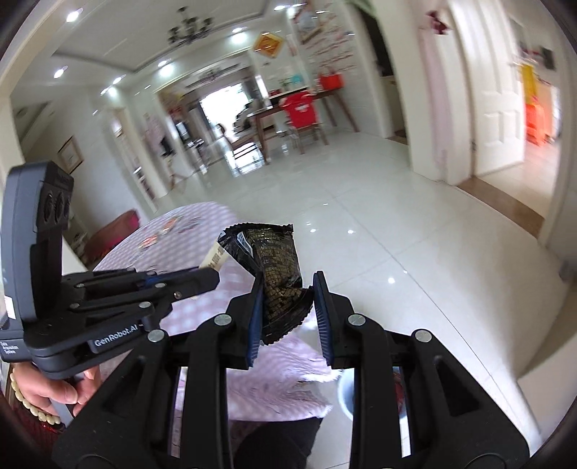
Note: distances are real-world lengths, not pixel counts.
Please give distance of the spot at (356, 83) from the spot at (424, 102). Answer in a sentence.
The vector from the spot at (356, 83) to the spot at (424, 102) has a length of 1.53 m.
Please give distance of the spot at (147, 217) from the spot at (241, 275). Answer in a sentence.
The vector from the spot at (147, 217) to the spot at (241, 275) has a length of 3.36 m.
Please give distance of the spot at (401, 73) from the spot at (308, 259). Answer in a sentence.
The vector from the spot at (401, 73) to the spot at (308, 259) has a length of 1.43 m.
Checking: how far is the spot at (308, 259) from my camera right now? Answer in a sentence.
The camera sees the spot at (308, 259) at a depth of 1.24 m.
